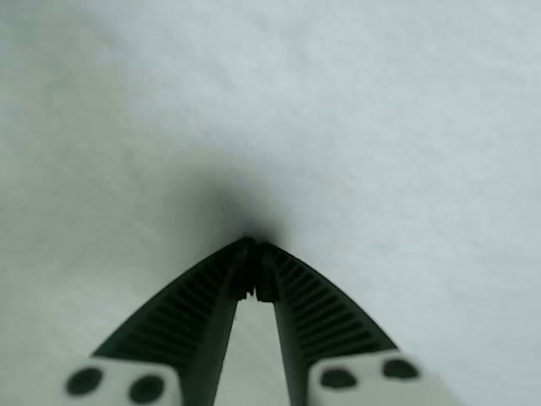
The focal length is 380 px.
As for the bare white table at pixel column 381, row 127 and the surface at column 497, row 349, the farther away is the surface at column 497, row 349.
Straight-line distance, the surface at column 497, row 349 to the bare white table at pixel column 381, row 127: 12.1 cm.
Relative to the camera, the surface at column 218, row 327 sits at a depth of 9.9 cm.
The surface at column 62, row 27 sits 11.0 cm from the camera.
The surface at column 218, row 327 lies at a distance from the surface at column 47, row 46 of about 9.5 cm.
